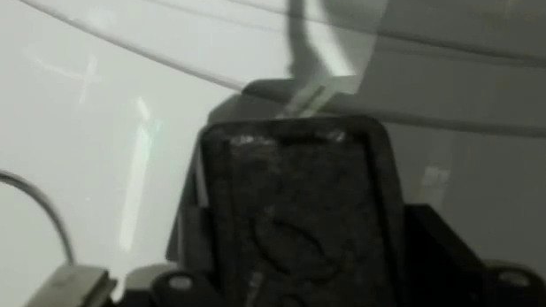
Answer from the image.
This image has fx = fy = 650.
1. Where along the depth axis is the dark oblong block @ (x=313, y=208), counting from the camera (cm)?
15.1
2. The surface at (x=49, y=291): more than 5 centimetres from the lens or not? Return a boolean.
True
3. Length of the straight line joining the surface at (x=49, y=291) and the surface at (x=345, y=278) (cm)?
6.6
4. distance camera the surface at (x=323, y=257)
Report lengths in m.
0.147
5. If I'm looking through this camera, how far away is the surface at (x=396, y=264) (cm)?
14.8
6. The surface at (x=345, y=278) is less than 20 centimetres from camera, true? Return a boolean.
True
